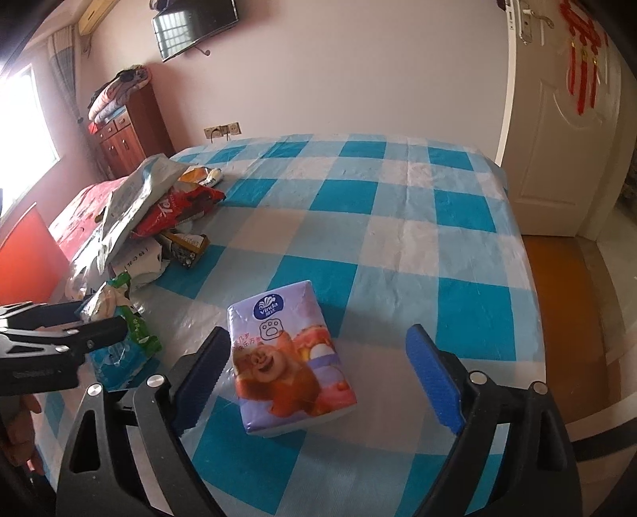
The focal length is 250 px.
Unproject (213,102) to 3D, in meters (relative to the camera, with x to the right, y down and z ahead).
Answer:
(-0.734, -1.107, 1.302)

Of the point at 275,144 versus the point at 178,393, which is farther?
the point at 275,144

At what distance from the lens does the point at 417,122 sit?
1.056 metres

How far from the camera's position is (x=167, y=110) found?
1.418 m

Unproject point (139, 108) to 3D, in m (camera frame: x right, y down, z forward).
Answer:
(-1.436, -1.230, 1.241)

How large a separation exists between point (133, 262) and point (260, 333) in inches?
6.14

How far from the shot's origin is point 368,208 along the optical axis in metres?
0.208

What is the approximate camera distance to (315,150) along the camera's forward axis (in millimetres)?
305

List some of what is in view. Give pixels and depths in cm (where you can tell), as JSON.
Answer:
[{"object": "wall TV", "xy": [195, 24]}, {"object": "blue wrapper", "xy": [114, 358]}, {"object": "wooden cabinet", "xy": [128, 131]}, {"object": "white door", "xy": [565, 119]}, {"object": "purple Vinda tissue pack", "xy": [287, 358], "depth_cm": 10.6}]

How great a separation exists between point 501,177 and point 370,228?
252 mm

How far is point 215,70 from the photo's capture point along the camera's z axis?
1.100 metres

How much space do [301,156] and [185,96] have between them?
1.773 m

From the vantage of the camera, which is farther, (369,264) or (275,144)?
(275,144)

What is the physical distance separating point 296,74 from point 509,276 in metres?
1.408

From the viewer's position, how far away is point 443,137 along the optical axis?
1.062 meters

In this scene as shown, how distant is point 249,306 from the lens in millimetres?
129

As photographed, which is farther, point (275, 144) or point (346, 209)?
point (275, 144)

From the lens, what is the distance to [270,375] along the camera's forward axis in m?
0.102
